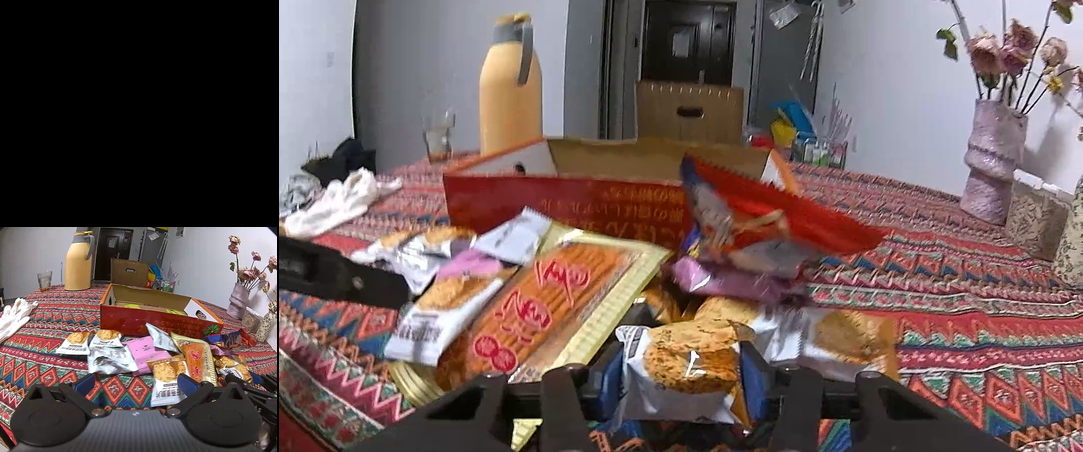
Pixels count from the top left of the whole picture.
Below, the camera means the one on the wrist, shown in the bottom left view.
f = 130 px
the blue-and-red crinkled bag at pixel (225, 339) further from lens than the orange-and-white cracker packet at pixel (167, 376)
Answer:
Yep.
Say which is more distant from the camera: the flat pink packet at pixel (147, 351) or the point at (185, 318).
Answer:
The point at (185, 318).
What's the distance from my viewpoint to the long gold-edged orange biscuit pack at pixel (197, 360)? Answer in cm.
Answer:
20.9 cm.
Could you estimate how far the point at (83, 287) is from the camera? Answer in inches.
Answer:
21.8 in.
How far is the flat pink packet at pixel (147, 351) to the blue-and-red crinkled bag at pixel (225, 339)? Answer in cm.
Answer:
16.7 cm.
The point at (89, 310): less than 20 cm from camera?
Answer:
Nope.
